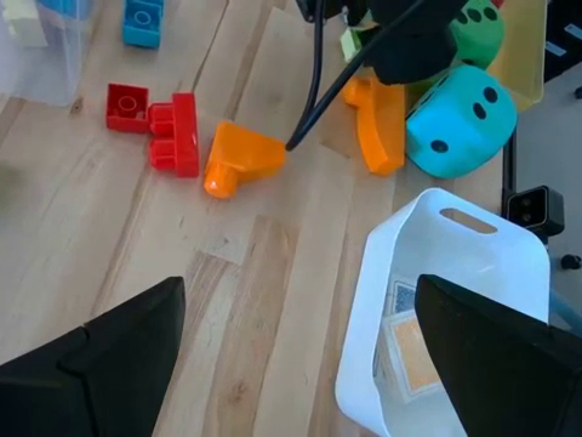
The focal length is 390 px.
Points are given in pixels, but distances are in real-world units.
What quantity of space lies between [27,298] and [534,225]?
46.3 centimetres

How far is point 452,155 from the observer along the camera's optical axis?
1.298ft

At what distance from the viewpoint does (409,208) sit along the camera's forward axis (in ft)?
1.05

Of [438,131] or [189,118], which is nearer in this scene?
[189,118]

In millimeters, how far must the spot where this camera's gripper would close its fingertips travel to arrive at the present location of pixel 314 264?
247

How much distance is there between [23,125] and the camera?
0.972 feet

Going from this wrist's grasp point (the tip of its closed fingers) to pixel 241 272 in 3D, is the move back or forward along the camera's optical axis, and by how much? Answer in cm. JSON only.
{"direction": "forward", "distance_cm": 21.9}

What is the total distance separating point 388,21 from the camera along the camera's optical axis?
0.29 metres

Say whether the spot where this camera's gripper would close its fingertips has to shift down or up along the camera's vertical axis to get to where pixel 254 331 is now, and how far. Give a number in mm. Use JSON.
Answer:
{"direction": "down", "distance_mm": 72}

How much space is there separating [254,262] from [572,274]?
177.8 centimetres

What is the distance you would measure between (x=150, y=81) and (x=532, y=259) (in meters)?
0.37

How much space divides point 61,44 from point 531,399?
0.39 m

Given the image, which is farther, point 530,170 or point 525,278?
point 530,170

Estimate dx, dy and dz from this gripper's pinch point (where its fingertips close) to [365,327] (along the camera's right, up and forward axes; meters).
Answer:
(0.056, -0.067, 0.207)

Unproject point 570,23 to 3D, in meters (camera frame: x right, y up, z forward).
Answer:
(0.457, 0.320, 0.671)

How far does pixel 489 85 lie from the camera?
0.39 metres

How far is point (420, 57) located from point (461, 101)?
0.265 feet

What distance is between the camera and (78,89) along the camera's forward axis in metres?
0.32

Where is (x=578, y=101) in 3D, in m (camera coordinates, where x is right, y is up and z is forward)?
(1.492, 0.608, 2.121)

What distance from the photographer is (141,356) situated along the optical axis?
0.08 meters

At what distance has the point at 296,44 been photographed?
0.42 m

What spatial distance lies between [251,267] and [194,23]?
0.25 metres

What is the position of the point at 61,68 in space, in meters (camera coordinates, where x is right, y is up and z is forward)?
(-0.195, 0.127, 0.320)

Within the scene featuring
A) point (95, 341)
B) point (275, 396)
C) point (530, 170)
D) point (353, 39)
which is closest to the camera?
point (95, 341)

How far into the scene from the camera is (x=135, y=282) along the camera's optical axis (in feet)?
0.97

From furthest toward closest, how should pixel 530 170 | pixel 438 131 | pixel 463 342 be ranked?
pixel 530 170, pixel 438 131, pixel 463 342
